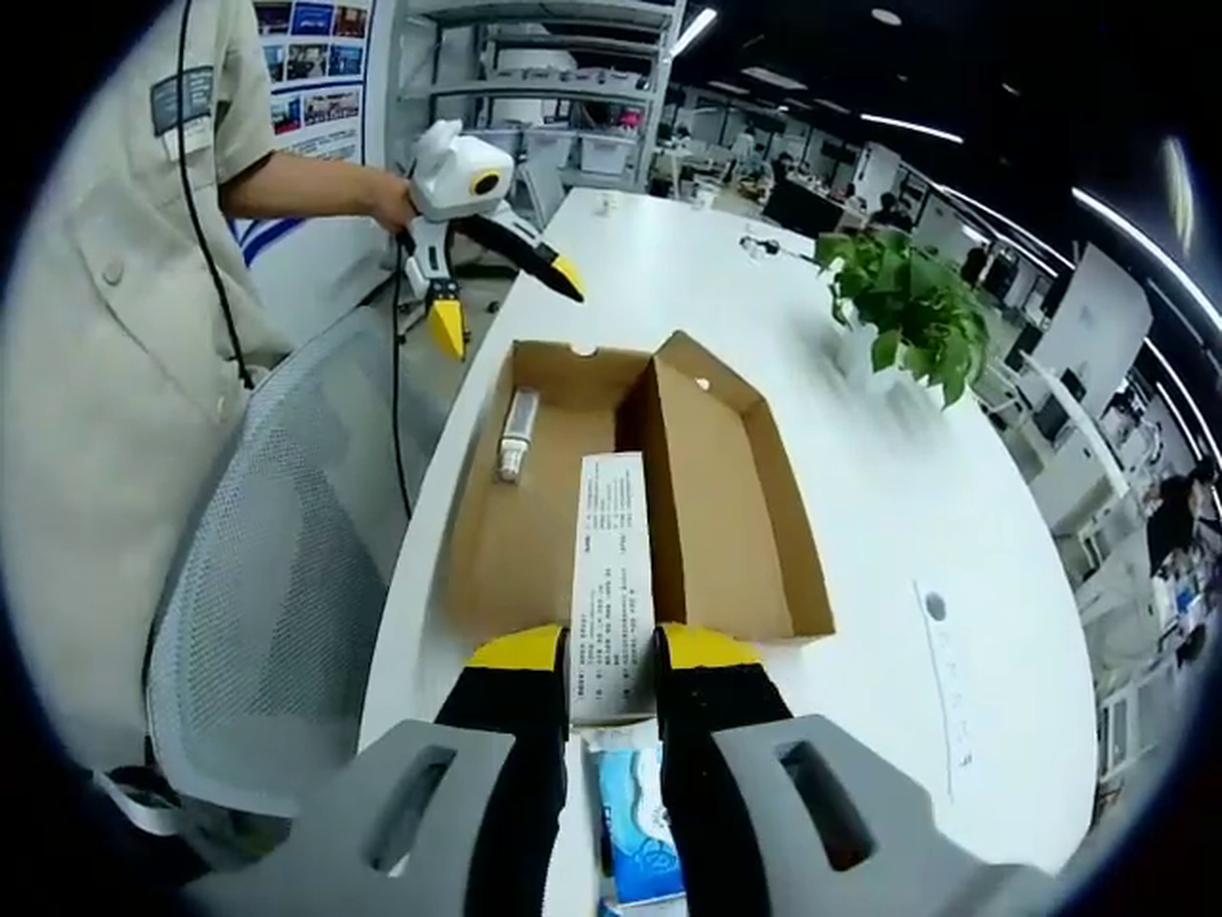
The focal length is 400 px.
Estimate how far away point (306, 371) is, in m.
0.266
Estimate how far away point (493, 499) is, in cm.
37.2
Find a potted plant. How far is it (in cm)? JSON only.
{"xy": [902, 300], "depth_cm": 46.3}
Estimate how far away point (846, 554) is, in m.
0.391
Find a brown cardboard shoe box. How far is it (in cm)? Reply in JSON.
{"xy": [732, 543], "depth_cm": 32.2}
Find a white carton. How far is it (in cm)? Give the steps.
Position in the image: (613, 583)
Opposite edges: (573, 589), (650, 589)
Size in pixels = 650 - 573 = 77 px
Real size ~ 2.6 cm
Distance from the camera = focal length * real size / size in pixels = 400 * 2.6 / 77 = 13.5 cm
